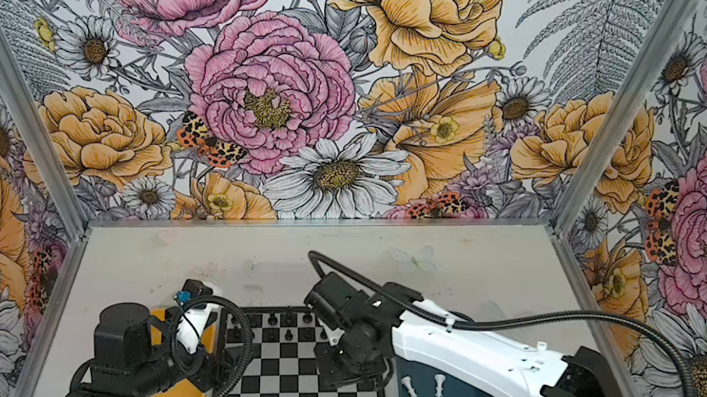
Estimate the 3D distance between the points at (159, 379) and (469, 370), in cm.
37.3
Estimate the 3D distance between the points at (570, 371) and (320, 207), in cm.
81.6
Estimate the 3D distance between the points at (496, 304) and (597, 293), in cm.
26.2
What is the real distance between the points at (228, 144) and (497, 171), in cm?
61.5
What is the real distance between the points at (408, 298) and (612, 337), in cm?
72.5
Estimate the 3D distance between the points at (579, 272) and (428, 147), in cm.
48.2
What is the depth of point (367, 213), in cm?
126.6
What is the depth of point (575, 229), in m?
1.234
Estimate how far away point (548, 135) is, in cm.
109.7
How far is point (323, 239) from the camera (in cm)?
121.8
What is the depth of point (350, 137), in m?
1.092
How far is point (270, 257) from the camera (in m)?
1.174
